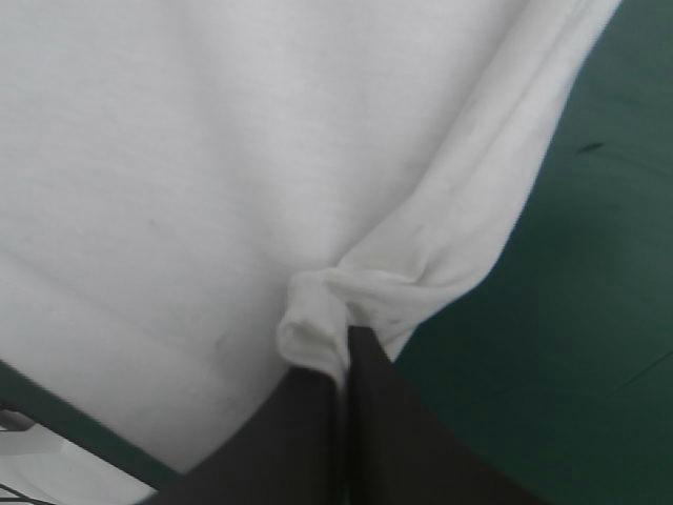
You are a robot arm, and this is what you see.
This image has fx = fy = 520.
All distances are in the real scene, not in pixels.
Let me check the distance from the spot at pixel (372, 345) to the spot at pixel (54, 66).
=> 119 mm
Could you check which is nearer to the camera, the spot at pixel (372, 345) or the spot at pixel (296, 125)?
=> The spot at pixel (372, 345)
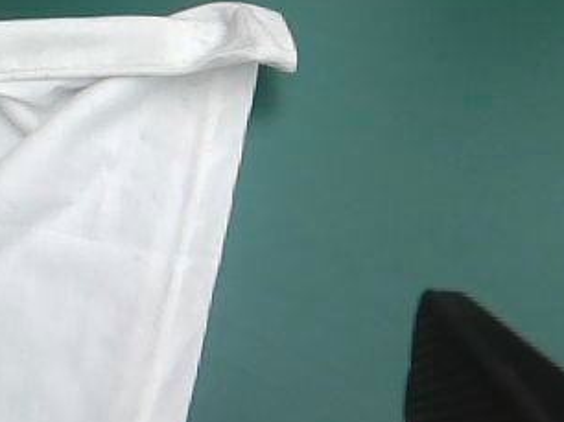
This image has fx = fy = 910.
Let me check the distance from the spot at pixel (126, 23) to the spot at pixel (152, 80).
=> 28 mm
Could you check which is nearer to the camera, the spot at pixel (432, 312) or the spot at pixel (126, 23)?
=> The spot at pixel (432, 312)
